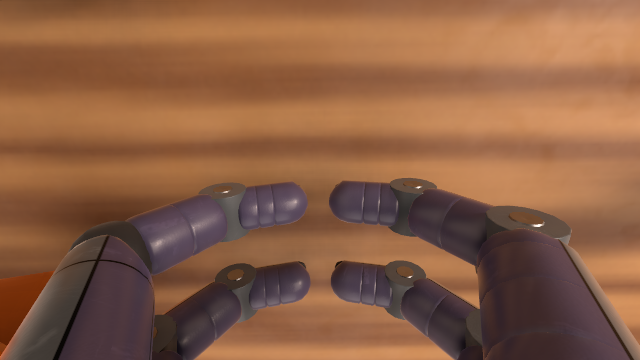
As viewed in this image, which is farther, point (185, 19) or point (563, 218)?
point (563, 218)

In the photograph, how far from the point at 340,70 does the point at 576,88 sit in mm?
126

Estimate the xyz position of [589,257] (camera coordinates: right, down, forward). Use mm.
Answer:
(179, 51, 179)

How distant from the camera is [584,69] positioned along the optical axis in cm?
14.1

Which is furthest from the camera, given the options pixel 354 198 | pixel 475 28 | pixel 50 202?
pixel 50 202

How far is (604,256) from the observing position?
0.586 feet

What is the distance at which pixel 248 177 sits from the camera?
160 millimetres

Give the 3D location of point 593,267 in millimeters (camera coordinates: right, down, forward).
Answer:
(184, 59, 181)

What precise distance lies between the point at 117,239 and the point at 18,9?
14.5cm

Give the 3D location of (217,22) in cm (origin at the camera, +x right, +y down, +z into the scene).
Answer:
(-5.1, -7.8, 13.3)

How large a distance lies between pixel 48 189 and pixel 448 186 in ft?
0.788

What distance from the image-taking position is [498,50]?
0.452 feet

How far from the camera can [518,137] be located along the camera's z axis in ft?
0.500

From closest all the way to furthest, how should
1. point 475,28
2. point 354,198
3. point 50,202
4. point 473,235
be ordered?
point 473,235
point 354,198
point 475,28
point 50,202

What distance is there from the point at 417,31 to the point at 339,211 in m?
0.098

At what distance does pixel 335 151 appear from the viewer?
0.155 m

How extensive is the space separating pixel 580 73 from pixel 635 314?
0.186 metres

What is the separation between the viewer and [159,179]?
0.526 feet

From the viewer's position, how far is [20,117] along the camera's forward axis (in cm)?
14.8

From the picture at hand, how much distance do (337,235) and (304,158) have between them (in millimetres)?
55

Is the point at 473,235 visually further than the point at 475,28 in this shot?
No

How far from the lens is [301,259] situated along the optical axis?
0.179 metres
